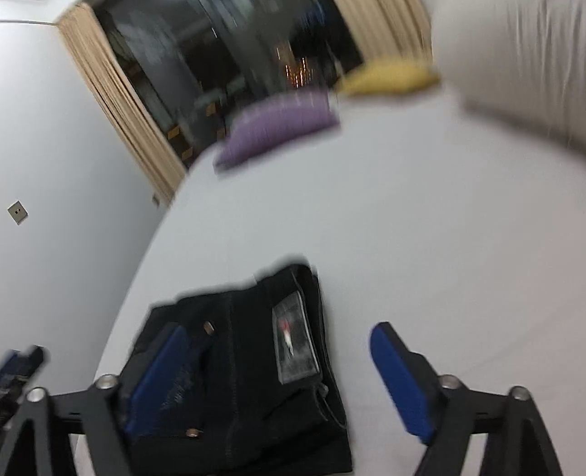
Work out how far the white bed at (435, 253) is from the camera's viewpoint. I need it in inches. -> 10.7 inches
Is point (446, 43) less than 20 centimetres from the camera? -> nope
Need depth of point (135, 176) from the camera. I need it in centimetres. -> 215.9 centimetres
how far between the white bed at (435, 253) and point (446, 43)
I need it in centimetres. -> 49.1 centimetres
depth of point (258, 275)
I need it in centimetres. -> 37.0 centimetres
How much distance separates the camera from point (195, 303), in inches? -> 11.8 inches
